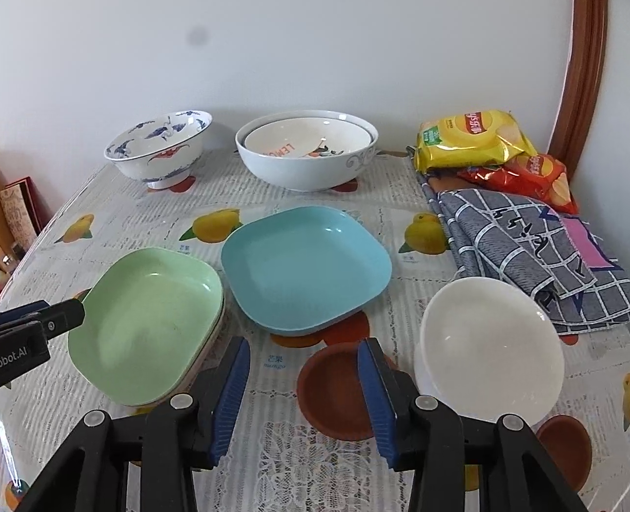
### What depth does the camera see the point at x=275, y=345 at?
240 mm

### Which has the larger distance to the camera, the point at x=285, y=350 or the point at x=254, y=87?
the point at x=254, y=87

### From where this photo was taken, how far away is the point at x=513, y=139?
330 mm

